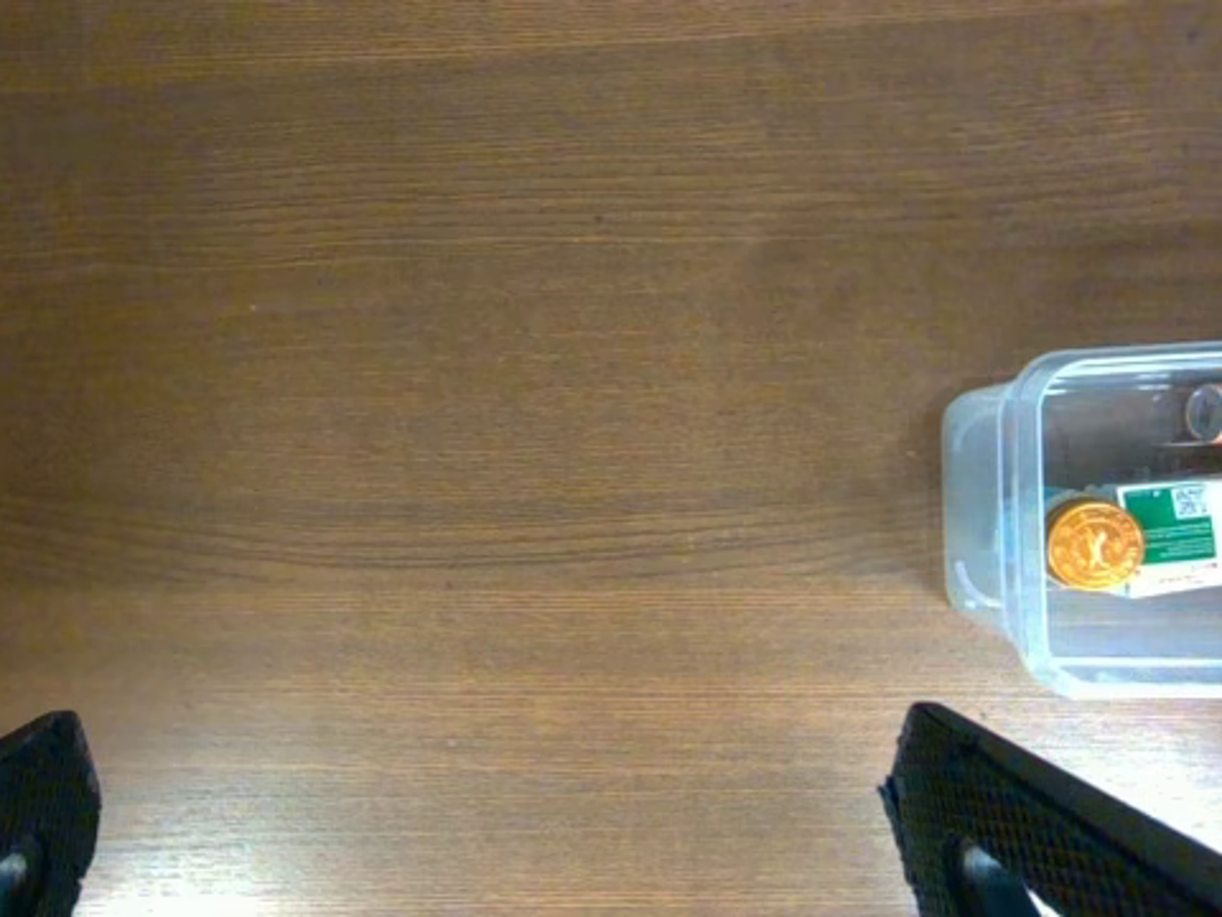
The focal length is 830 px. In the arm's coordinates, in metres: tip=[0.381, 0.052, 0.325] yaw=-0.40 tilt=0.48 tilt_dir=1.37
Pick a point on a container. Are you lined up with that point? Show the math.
Container: pixel (1095, 441)
Going straight down, the gripper lands at: (566, 537)
Error right in the picture ≈ 0.260 m
Error up in the picture ≈ 0.050 m
Picture right, in the arm's axes = (cos(yaw), sin(yaw)) = (cos(-0.40), sin(-0.40)) = (0.921, -0.389)
Picture up, in the arm's axes = (-sin(yaw), cos(yaw)) = (0.389, 0.921)
Move = error right * picture right + error up * picture up = 0.260 * (0.921, -0.389) + 0.050 * (0.389, 0.921) = (0.259, -0.055) m
Target = tip + move = (0.381, 0.052) + (0.259, -0.055) = (0.640, -0.003) m
Length of the move = sqrt(0.259^2 + (-0.055)^2) = 0.265 m
Lined up (within 0.02 m)? 0.265 >= 0.02, so no
